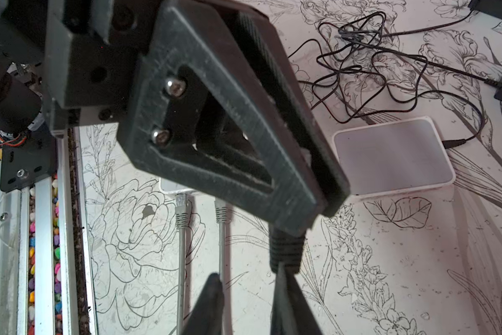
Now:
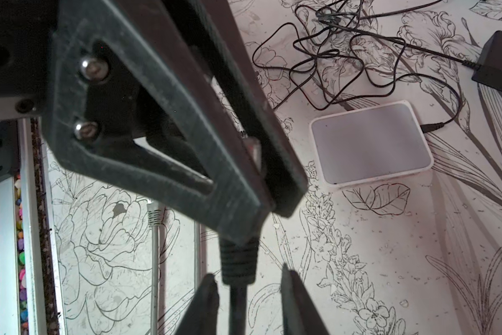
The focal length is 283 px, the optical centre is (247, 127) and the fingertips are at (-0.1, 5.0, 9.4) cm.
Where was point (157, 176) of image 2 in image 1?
[222, 177]
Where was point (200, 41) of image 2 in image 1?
[258, 66]
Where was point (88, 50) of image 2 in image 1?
[174, 72]
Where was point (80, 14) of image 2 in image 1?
[172, 45]
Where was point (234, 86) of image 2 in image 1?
[287, 105]
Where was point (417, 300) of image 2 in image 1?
[438, 314]
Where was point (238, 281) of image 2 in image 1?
[287, 271]
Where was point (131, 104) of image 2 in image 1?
[196, 116]
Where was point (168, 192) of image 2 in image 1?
[232, 191]
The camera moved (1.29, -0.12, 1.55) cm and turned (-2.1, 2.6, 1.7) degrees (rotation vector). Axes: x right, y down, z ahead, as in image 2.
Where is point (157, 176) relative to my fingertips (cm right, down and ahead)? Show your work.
In image 1: (222, 177)
Lens distortion: small
With the camera's turn undone = (222, 177) rotated by (2.1, -2.6, -1.7) degrees = (211, 167)
Disparity in x = 211 - 157 = 54 px
Pixels from centre = 211 - 247 = -36 px
Depth = (focal length * move right - pixels from centre * move ahead) / disparity = (283 * 1.29 - (-36) * 1.55) / 54 = (365.07 - (-55.8)) / 54 = 420.87 / 54 = 7.8 cm
Right of the camera = (x - centre x) * depth / focal length = (157 - 247) * 7.8 / 283 = -2.5 cm
Down from the camera = (y - centre y) * depth / focal length = (176 - 127) * 7.8 / 283 = 1.4 cm
Offset = (right, down, depth) - fingertips = (-2.5, 1.4, 7.8) - (-0.1, 5.0, 9.4) = (-2.4, -3.6, -1.6) cm
Would the fingertips close on that exact spot? no
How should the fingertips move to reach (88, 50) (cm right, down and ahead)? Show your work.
In image 1: (174, 72)
Lens distortion: small
With the camera's turn undone = (174, 72) rotated by (2.1, -2.6, -1.7) degrees = (158, 63)
Disparity in x = 158 - 88 = 70 px
Pixels from centre = 158 - 247 = -89 px
Depth = (focal length * move right - pixels from centre * move ahead) / disparity = (283 * 1.29 - (-89) * 1.55) / 70 = (365.07 - (-137.95)) / 70 = 503.02 / 70 = 7.2 cm
Right of the camera ~ -4.0 cm
Down from the camera ~ -1.8 cm
Offset = (right, down, depth) - fingertips = (-4.0, -1.8, 7.2) - (-0.1, 5.0, 9.4) = (-3.9, -6.8, -2.2) cm
Would the fingertips close on that exact spot? no
